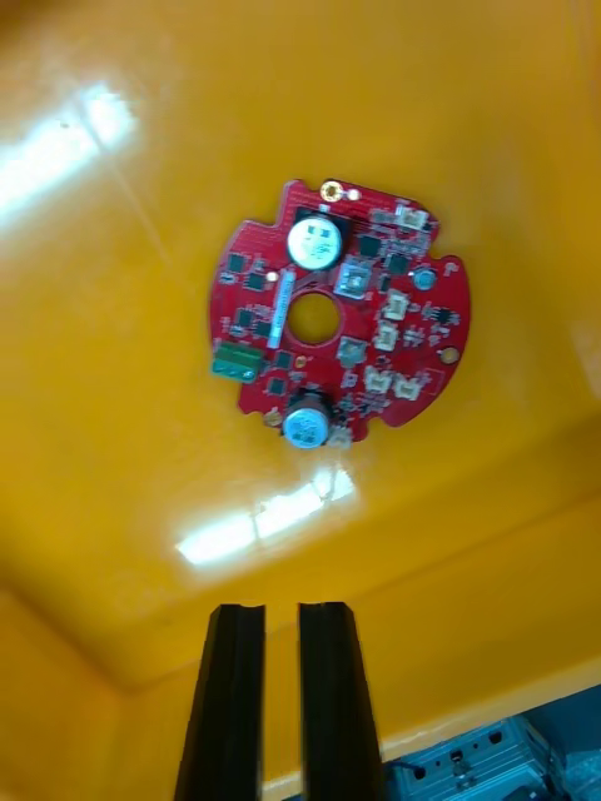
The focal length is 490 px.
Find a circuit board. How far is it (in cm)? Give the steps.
Position in the image: (401, 327)
Endpoints: (340, 182), (340, 446)
Size in pixels = 446 - 182 = 264 px
Physical size ~ 9.4 cm
Distance = focal length * physical size / size in pixels = 490 * 9.4 / 264 = 17.4 cm
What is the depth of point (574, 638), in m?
0.186
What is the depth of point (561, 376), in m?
0.199
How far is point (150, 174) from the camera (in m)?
0.157
